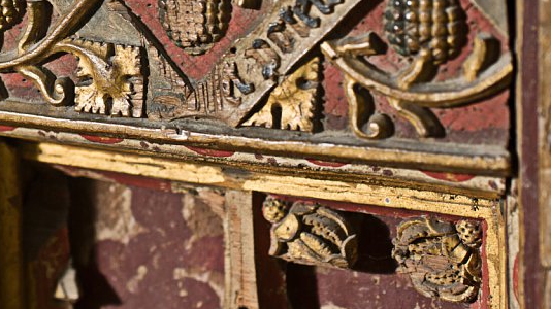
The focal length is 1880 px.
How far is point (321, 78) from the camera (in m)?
0.882
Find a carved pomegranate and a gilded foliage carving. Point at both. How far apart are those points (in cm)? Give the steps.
Carved pomegranate: pixel (425, 18), depth ≈ 84.8 cm
Gilded foliage carving: pixel (442, 258), depth ≈ 91.9 cm
Gap across the image ≈ 12.0 cm
Depth gap = 91.9 - 84.8 = 7.1 cm
Straight-line distance = √(gap across the image² + depth gap²) = √(12.0² + 7.1²) = 13.9 cm
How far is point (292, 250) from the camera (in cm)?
94.9
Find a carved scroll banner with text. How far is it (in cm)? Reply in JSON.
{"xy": [311, 11], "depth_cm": 87.4}
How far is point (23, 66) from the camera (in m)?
0.960
